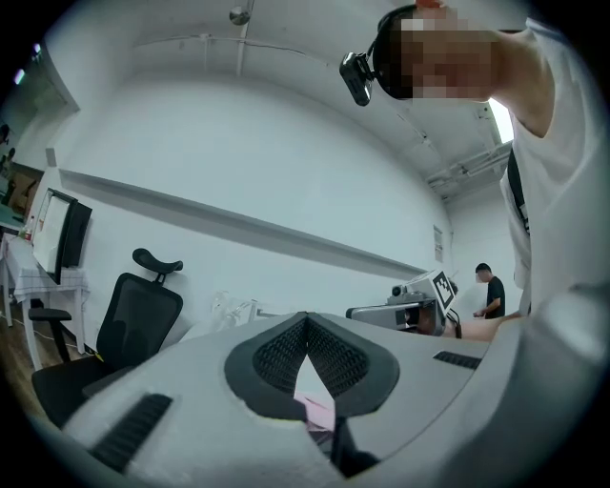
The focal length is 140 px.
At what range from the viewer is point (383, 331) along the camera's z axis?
0.071 m

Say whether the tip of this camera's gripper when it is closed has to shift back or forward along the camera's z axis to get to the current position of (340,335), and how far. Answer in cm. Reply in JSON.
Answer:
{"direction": "back", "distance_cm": 3.4}

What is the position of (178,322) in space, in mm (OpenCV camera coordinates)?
(-838, 531, 704)

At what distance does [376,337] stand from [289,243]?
1.025m

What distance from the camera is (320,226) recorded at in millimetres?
1020

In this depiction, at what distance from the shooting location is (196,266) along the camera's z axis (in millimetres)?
822

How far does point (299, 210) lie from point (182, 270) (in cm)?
89.7

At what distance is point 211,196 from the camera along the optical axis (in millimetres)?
781

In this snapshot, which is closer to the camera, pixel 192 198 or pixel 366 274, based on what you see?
pixel 192 198

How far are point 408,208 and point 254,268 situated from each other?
1813 millimetres

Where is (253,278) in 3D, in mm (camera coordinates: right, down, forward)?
(-356, 247, 946)

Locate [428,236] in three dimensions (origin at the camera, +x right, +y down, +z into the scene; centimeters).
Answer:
(169.0, -8.4, 162.5)

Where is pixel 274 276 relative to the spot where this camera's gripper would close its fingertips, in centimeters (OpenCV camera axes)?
(-22.8, 18.8, 89.0)

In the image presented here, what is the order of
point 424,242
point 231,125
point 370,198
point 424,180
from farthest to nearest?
point 424,180 > point 424,242 > point 370,198 > point 231,125

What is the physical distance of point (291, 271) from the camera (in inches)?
41.36

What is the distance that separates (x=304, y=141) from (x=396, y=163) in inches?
53.62

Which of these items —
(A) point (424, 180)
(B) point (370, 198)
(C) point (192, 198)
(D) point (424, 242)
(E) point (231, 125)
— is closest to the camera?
(C) point (192, 198)

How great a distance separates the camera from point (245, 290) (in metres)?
0.916

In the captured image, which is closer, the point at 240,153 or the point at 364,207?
the point at 240,153

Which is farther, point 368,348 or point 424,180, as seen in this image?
point 424,180

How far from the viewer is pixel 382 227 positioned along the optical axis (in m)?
1.272

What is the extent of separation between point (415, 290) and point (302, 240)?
942 mm

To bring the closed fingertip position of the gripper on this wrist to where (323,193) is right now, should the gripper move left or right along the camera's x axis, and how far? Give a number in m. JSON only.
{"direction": "right", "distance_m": 0.136}

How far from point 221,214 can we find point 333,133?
1.303m

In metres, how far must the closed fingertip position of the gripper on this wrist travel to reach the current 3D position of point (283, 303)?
0.978

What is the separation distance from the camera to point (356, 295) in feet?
4.017

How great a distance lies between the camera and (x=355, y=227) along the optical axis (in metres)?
1.140
